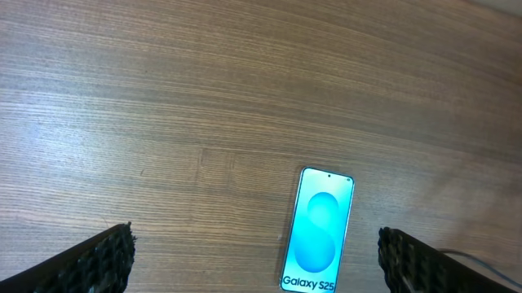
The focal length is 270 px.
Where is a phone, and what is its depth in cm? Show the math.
Pixel: (325, 190)
Endpoints: (291, 227), (345, 238)
Size in pixels = √((345 - 291)² + (238 - 227)²) = 55 px
Real size ≈ 6.9 cm
Distance = focal length · real size / size in pixels = 270 · 6.9 / 55 = 33.9 cm
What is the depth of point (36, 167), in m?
0.265
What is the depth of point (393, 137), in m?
0.358
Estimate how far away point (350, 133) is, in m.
0.344
